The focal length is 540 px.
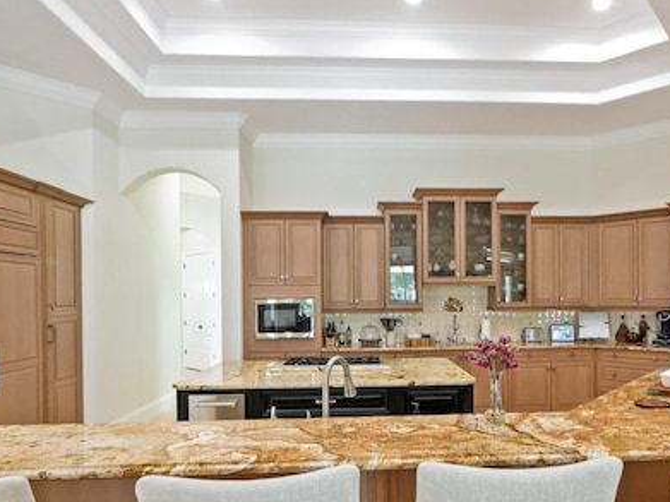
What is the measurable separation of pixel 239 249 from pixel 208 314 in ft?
10.9

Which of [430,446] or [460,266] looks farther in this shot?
[460,266]

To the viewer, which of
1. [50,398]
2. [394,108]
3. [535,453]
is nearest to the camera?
[535,453]

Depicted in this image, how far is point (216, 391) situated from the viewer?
11.3 ft

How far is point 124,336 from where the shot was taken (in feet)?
18.8

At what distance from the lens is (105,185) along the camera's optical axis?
545 cm

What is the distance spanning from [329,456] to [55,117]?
15.6 feet

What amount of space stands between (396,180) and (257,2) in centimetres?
245

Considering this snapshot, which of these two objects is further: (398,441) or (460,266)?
(460,266)

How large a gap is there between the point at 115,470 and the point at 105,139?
4.66 m

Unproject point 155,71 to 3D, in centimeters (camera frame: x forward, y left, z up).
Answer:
(524, 157, 157)

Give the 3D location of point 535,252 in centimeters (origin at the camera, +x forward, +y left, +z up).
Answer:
(593, -228, -3)

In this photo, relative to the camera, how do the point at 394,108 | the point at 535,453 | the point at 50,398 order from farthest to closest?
1. the point at 394,108
2. the point at 50,398
3. the point at 535,453

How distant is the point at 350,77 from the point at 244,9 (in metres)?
1.04

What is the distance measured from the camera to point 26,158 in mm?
4982

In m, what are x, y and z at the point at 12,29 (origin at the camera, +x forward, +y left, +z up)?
(4.16, 2.17, 1.48)

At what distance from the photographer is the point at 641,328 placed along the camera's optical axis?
18.3ft

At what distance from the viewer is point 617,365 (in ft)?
17.4

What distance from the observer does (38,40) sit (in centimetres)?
429

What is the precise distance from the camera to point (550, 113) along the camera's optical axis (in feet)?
17.8

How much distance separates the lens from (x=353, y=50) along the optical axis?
4908 mm

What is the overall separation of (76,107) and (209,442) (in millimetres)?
4505

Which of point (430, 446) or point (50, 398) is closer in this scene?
point (430, 446)
